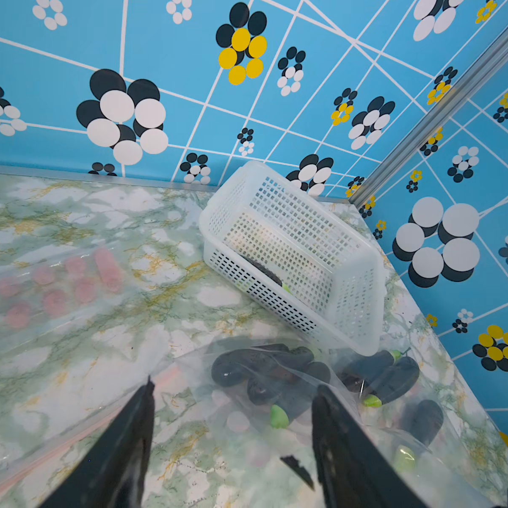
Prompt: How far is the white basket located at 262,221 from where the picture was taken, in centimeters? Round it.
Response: around 67cm

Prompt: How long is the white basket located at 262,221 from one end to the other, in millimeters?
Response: around 359mm

